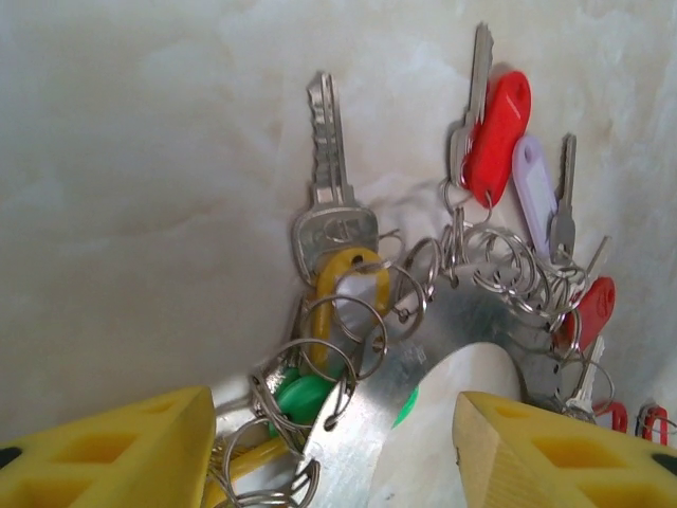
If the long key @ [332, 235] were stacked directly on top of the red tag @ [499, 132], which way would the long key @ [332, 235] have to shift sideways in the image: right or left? right
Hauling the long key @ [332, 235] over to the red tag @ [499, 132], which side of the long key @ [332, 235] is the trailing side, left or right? left
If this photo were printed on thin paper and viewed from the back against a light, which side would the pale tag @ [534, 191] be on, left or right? left
